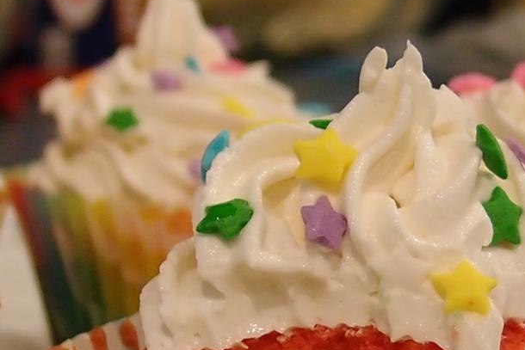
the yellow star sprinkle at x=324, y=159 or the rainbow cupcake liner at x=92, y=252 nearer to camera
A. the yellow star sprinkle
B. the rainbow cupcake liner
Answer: A. the yellow star sprinkle
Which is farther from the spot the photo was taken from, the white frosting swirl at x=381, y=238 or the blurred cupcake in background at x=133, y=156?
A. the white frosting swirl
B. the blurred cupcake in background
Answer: B. the blurred cupcake in background
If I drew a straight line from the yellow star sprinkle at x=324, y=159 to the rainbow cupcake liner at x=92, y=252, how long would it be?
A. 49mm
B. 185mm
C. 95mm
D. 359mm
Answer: C. 95mm
